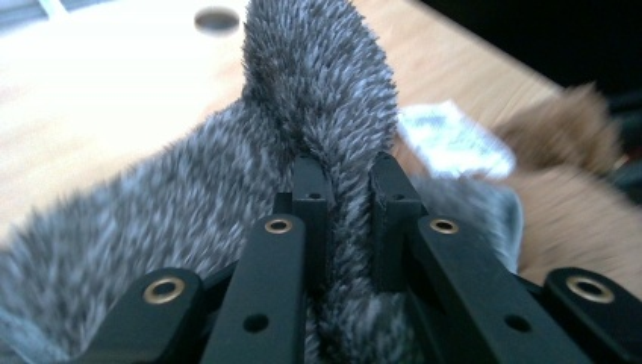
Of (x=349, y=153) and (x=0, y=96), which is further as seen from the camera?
(x=0, y=96)

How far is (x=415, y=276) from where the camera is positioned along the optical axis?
0.248 ft

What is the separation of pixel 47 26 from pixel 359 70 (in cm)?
38.8

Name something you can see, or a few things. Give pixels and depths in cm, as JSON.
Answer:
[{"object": "grey fur", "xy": [318, 97], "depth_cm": 9.9}]

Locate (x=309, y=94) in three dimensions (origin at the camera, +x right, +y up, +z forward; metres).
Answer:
(-0.004, 0.027, 0.100)

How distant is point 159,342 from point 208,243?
65 mm

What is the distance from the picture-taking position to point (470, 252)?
0.065 metres

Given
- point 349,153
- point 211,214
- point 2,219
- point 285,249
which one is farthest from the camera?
point 2,219

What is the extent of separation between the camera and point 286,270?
6.1 centimetres

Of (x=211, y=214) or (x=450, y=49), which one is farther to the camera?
(x=450, y=49)

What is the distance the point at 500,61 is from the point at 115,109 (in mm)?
425

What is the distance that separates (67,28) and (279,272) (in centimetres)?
40.6

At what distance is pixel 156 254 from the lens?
0.107 meters

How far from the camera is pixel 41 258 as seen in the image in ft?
0.338

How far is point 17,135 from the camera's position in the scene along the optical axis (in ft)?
0.834

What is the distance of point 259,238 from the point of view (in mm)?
70

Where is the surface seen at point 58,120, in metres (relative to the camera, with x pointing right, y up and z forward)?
(-0.216, 0.051, 0.268)

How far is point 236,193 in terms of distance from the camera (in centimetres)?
11.9
